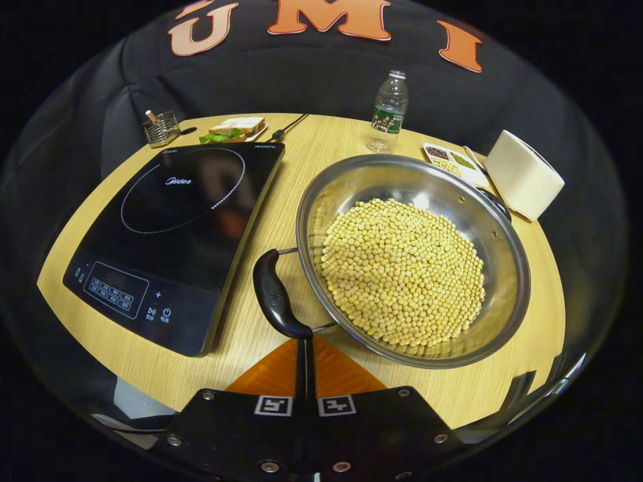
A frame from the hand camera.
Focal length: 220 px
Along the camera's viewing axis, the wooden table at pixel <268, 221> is 27.1 centimetres out.
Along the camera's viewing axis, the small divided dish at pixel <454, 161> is 40.5 centimetres out.
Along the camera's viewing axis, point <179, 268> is 16.6 centimetres out.
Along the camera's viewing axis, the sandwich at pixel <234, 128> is 36.0 centimetres out.
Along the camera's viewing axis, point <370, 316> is 18.8 centimetres out.
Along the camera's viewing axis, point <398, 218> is 26.7 centimetres out.
